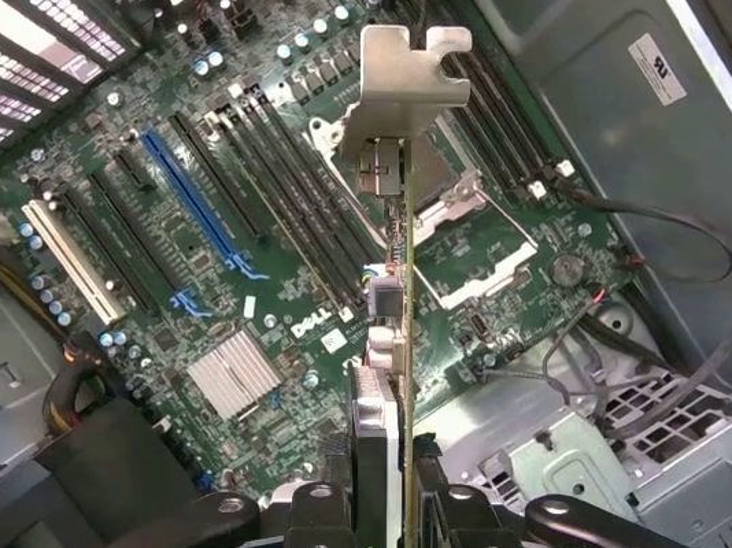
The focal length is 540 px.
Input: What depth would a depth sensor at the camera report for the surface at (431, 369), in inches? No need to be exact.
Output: 14
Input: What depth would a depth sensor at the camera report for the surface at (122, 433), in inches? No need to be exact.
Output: 11
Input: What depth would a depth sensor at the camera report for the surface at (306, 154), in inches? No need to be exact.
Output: 13
